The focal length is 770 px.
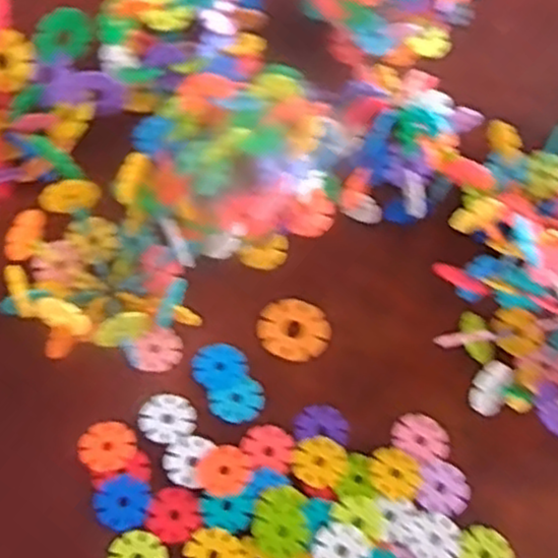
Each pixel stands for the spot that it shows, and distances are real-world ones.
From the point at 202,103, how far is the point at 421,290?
0.194 metres

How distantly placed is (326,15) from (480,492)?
35.6 cm

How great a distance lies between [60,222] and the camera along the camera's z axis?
500mm

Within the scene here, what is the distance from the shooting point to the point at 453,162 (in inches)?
21.12

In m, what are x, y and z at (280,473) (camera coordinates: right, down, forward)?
(0.000, 0.119, 0.474)

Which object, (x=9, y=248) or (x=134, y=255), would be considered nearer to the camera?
(x=9, y=248)

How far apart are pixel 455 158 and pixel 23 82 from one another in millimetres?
311

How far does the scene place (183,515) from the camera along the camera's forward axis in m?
0.460

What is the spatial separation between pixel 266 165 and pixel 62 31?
0.647ft

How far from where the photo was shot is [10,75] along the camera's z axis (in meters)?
0.551

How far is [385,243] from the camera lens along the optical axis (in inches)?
21.63

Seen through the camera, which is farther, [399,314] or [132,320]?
[399,314]

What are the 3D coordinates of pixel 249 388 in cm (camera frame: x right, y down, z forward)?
(-1.9, 7.1, 49.8)

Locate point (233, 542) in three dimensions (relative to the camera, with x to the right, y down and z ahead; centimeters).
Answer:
(-2.7, 15.5, 45.2)

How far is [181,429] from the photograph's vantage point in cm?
48.3

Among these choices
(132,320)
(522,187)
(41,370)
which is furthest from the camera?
(522,187)

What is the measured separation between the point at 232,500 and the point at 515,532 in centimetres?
17.4

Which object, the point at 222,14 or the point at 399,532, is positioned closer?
the point at 399,532

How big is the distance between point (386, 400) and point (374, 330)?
0.049 meters

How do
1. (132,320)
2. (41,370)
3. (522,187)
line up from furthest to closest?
1. (522,187)
2. (41,370)
3. (132,320)

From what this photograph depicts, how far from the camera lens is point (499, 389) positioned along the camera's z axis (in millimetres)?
475

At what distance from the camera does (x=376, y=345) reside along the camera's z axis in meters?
0.515

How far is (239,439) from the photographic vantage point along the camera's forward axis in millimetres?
483
